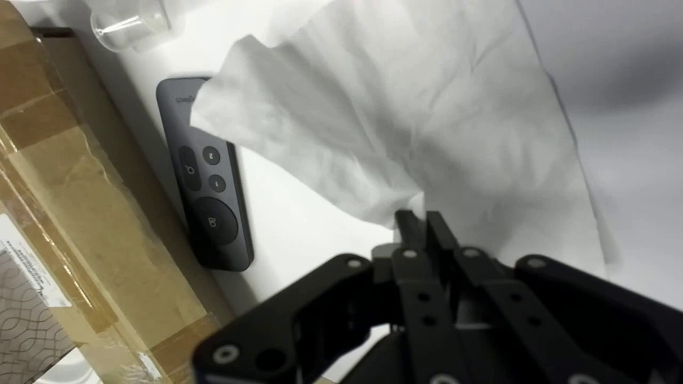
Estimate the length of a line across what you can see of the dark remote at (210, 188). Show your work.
Real size ≈ 13.9 cm
Endpoints: (183, 77), (231, 270)
Apparent size = √((231 - 183)² + (270 - 77)²) = 199 px
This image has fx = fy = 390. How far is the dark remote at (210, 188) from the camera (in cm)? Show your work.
Depth = focal length × real size / apparent size = 390 × 13.9 / 199 = 27.2 cm
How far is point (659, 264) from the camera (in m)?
0.213
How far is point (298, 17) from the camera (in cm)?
21.6
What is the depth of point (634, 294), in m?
0.106
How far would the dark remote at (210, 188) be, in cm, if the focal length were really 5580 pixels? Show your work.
Depth = focal length × real size / apparent size = 5580 × 13.9 / 199 = 389.8 cm
